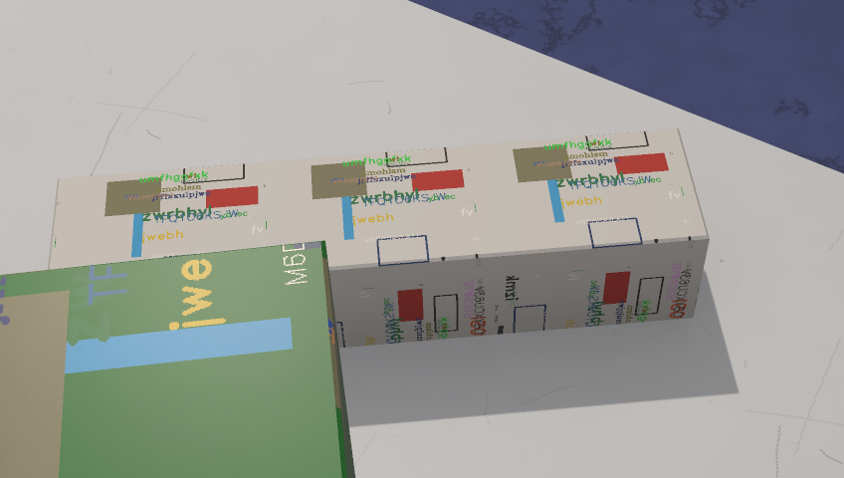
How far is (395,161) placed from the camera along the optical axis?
430mm

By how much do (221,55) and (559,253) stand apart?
0.586 ft

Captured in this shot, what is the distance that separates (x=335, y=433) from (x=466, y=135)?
278 millimetres

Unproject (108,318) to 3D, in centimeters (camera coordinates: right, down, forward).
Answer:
(-5.4, 1.4, 24.1)

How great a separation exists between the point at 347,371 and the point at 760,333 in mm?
130

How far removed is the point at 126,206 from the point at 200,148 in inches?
2.94

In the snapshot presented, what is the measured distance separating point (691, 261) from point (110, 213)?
0.574 ft

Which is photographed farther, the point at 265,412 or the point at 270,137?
the point at 270,137

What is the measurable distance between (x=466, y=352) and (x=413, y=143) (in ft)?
0.30

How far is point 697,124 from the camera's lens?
1.617ft

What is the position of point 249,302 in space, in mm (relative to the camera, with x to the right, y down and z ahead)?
(-30, 11, 242)

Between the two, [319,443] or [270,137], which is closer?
[319,443]

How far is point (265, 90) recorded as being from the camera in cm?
51.0

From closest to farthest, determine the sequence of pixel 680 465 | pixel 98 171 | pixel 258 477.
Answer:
1. pixel 258 477
2. pixel 680 465
3. pixel 98 171

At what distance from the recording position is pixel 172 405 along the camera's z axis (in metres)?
0.23

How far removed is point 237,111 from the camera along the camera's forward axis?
503 mm

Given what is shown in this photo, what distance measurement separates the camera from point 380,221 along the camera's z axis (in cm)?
41.5

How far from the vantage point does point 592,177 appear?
42.4 centimetres

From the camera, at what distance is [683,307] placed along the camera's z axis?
0.43 metres

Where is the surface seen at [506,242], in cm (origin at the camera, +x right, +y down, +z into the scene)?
(2.5, 0.1, 40.8)

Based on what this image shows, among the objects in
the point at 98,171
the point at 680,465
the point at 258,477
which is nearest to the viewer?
the point at 258,477

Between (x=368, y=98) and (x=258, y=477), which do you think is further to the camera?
(x=368, y=98)

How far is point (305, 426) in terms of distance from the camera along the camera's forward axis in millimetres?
226
